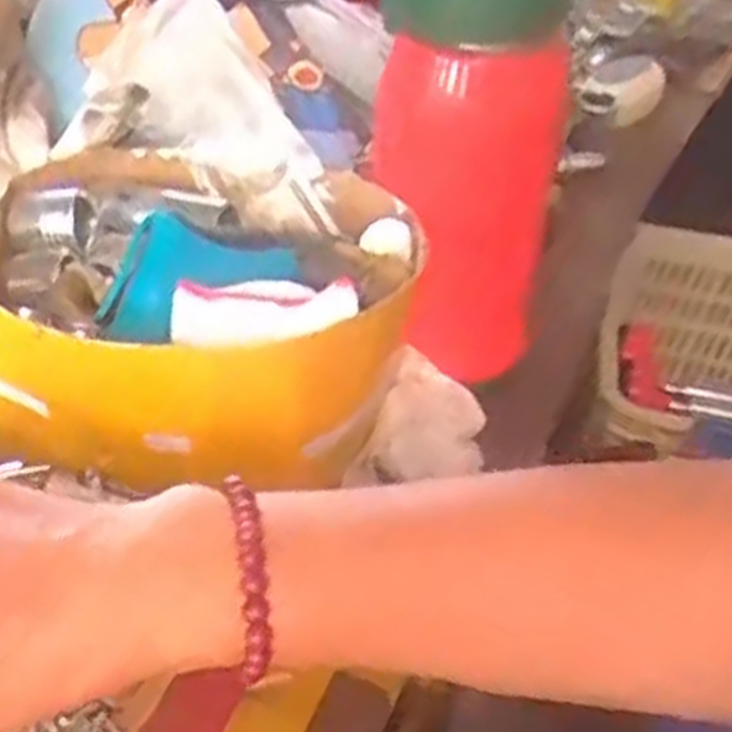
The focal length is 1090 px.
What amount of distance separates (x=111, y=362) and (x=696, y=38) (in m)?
0.652

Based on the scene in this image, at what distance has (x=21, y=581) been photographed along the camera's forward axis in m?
0.301

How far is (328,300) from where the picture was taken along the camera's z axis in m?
0.430

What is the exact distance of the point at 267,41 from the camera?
0.642 m

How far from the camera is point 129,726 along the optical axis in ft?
1.187

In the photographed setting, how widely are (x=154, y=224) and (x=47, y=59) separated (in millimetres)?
185

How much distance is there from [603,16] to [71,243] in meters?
0.610

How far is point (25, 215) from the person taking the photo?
479mm

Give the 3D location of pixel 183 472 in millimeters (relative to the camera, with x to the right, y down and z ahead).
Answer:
(-74, 43, 436)

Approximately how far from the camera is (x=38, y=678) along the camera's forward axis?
297mm

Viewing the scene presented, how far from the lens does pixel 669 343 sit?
4.469 feet

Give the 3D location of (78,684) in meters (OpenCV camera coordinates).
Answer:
(-0.083, 0.092, 0.300)

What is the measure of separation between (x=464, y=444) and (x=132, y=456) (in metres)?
0.150

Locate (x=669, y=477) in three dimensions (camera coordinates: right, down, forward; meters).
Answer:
(0.095, 0.037, 0.361)

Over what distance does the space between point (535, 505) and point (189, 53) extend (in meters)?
0.279

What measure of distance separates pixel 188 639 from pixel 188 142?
10.34 inches

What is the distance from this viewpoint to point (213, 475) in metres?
0.431

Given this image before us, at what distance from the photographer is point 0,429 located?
0.466 metres
